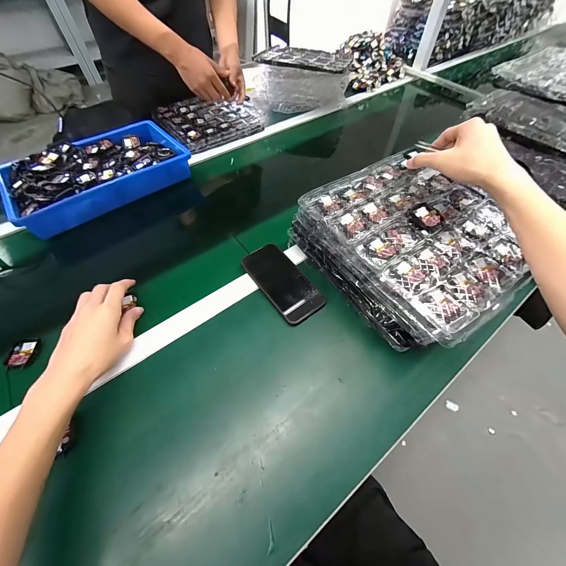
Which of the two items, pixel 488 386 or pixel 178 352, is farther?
pixel 488 386

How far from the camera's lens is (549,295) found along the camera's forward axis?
300mm

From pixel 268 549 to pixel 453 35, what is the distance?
1.74 metres

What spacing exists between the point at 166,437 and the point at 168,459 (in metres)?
0.03

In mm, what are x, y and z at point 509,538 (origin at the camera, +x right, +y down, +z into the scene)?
(703, 791, 795)

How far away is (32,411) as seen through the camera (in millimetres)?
271

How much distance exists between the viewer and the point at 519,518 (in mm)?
813

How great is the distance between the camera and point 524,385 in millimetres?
951

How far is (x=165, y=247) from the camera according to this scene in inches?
46.77

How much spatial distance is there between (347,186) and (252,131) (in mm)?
499

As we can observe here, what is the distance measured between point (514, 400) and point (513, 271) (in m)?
0.97

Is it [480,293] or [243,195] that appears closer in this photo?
[480,293]

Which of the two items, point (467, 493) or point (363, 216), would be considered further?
point (467, 493)

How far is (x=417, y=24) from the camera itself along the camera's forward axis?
3.624ft

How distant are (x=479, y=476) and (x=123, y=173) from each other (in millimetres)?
1414

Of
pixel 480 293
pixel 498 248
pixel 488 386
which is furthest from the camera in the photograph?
pixel 488 386

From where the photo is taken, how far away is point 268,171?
140.2 cm

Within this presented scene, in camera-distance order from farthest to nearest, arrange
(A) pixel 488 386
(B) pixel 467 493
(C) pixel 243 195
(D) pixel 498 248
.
(C) pixel 243 195 → (A) pixel 488 386 → (B) pixel 467 493 → (D) pixel 498 248

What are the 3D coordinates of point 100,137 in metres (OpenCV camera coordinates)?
(-0.463, -0.368, 0.649)

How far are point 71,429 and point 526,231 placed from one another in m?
0.61

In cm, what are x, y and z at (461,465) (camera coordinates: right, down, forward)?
(63.4, 64.7, 90.9)

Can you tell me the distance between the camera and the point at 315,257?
44.7cm

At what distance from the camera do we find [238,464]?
31.4 cm
